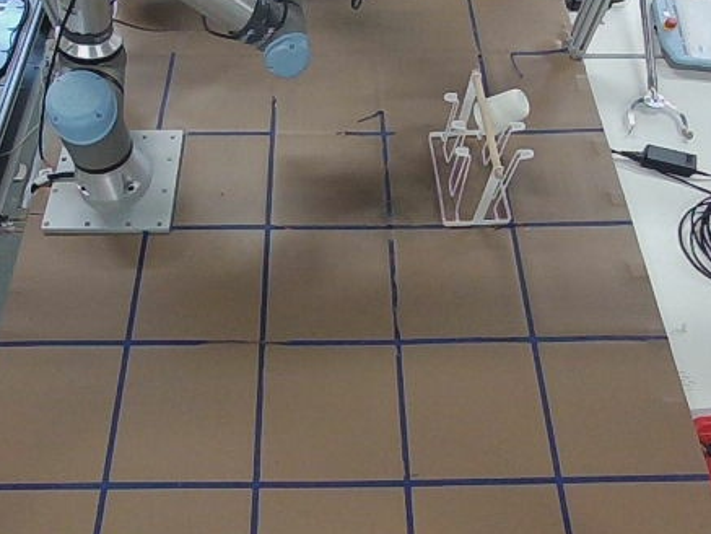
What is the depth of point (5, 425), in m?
0.99
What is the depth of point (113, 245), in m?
1.16
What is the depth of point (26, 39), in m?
2.39
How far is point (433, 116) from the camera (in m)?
1.31
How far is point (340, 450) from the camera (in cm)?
97.1
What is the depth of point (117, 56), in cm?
110.6
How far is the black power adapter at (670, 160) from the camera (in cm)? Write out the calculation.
Real size ≈ 11.6 cm
Edge pixels: (643, 153), (696, 167)
Size in the image = √((696 − 643)² + (167 − 153)²) = 55 px
Focal length ≈ 600 px
Distance = focal length × real size / size in the image = 600 × 11.6 / 55 = 126.5 cm
